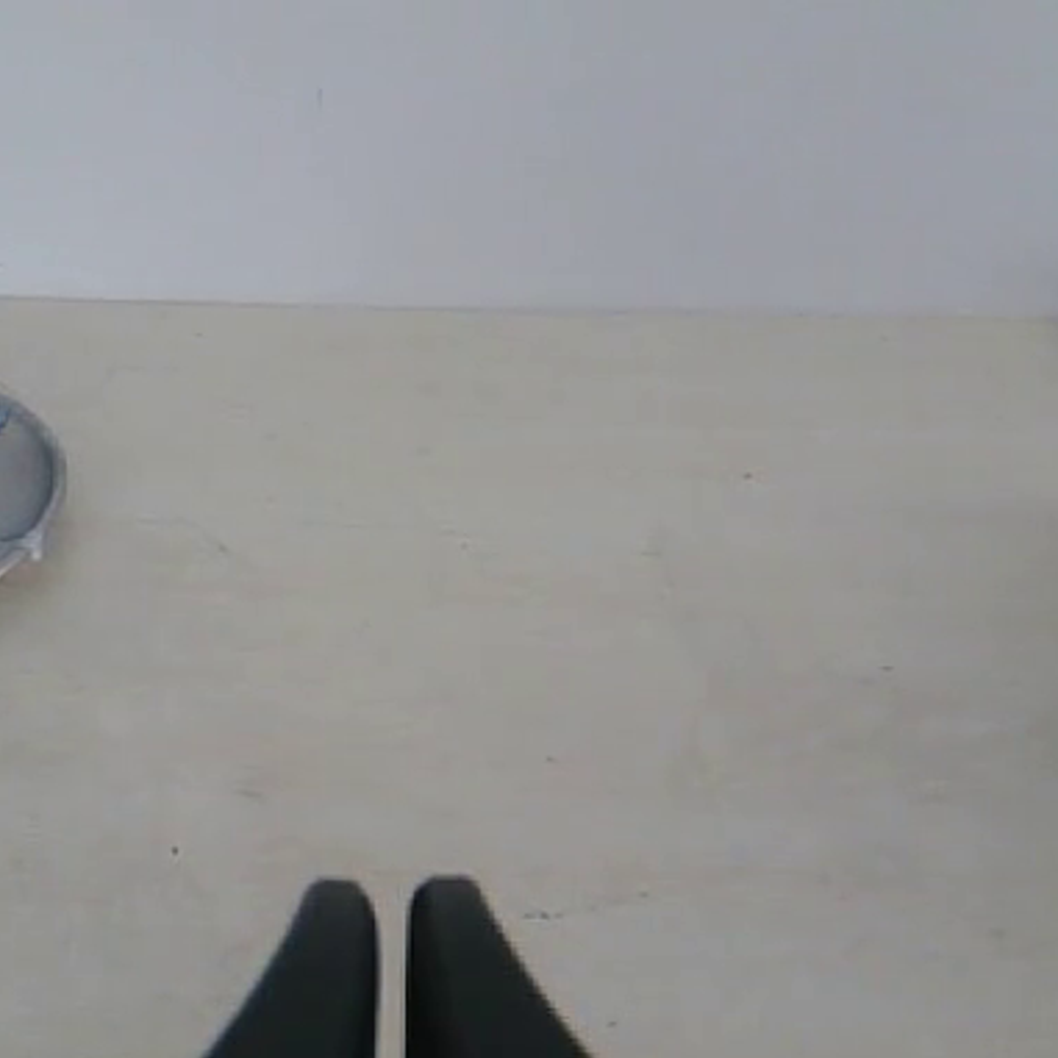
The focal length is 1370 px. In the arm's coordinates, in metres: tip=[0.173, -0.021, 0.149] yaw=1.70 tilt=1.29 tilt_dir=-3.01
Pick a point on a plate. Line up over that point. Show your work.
Plate: at (37, 523)
Going straight down, the gripper lands: below the picture
Offset right in the picture ≈ -0.124 m
Offset up in the picture ≈ 0.315 m
Picture right, in the arm's axes = (cos(yaw), sin(yaw)) = (cos(1.70), sin(1.70)) = (-0.129, 0.992)
Picture up, in the arm's axes = (-sin(yaw), cos(yaw)) = (-0.992, -0.129)
Move = offset right × picture right + offset up × picture up = -0.124 × (-0.129, 0.992) + 0.315 × (-0.992, -0.129) = (-0.296, -0.164) m
Target = tip + move = (0.173, -0.021) + (-0.296, -0.164) = (-0.123, -0.185) m
Length of the move = √((-0.296)² + (-0.164)²) = 0.338 m
Already lined up (within 0.02 m)? 0.338 ≥ 0.02, so no
